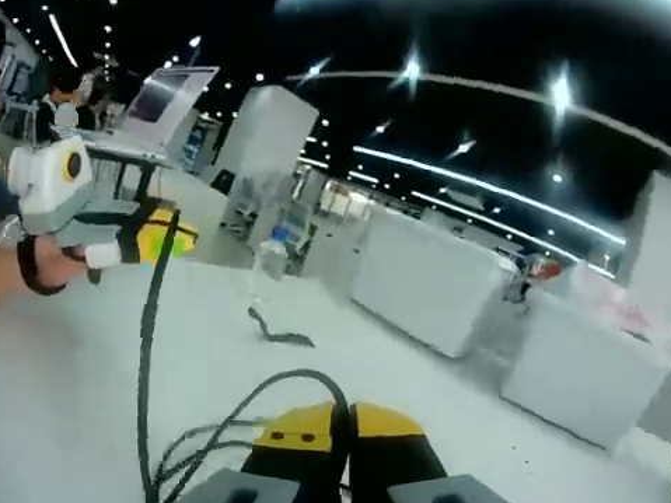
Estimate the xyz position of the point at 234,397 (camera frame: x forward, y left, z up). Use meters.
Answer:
(0.278, 0.110, -0.155)

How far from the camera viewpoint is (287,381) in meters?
0.35

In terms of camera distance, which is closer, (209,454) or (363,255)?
(209,454)

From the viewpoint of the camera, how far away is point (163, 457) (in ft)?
0.53

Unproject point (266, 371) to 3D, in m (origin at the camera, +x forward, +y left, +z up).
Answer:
(0.352, 0.090, -0.154)

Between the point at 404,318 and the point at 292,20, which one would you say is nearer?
the point at 404,318

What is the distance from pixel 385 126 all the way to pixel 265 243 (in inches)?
182.72

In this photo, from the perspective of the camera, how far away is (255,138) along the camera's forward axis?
448.3 centimetres

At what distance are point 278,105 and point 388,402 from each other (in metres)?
5.07

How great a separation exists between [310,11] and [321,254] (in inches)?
111.84

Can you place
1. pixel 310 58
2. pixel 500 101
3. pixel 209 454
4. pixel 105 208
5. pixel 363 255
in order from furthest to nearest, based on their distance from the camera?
1. pixel 310 58
2. pixel 500 101
3. pixel 363 255
4. pixel 105 208
5. pixel 209 454

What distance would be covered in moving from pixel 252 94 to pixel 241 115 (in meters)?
0.44

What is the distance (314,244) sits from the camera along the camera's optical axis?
3.28 m

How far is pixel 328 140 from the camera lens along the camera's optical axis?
5.26m

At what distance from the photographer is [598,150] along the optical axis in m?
2.24

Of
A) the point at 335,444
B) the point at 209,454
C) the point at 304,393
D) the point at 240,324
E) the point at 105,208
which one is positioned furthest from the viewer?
the point at 240,324

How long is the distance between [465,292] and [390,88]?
13.060ft

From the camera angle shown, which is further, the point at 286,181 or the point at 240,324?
the point at 286,181

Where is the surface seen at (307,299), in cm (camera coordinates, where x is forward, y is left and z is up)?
(70.5, 6.8, -11.4)

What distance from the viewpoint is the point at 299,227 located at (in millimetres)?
3449

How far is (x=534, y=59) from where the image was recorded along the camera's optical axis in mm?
1759

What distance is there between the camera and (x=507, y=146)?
3.44m

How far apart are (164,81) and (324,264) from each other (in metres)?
2.62
